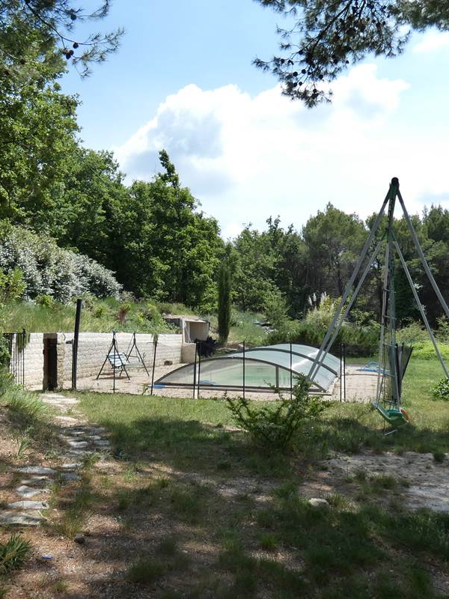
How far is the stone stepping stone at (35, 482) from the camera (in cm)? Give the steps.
Edges: (20, 481), (50, 482)
True size ~ 25.1 cm
Apparent size = sqrt((50 - 20)**2 + (482 - 481)**2) = 30 px
Focal length ~ 500 px
Distance = focal length * true size / apparent size = 500 * 25.1 / 30 = 418.3 cm
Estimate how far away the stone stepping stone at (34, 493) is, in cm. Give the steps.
Edges: (15, 491), (48, 494)
True size ~ 25.6 cm
Apparent size = sqrt((48 - 15)**2 + (494 - 491)**2) = 33 px
Distance = focal length * true size / apparent size = 500 * 25.6 / 33 = 387.9 cm
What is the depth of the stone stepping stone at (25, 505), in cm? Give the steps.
Edges: (8, 504), (48, 505)
True size ~ 27.9 cm
Apparent size = sqrt((48 - 8)**2 + (505 - 504)**2) = 40 px
Distance = focal length * true size / apparent size = 500 * 27.9 / 40 = 348.8 cm
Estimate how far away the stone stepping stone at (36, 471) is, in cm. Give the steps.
Edges: (17, 469), (55, 472)
True size ~ 34.2 cm
Apparent size = sqrt((55 - 17)**2 + (472 - 469)**2) = 38 px
Distance = focal length * true size / apparent size = 500 * 34.2 / 38 = 450.0 cm
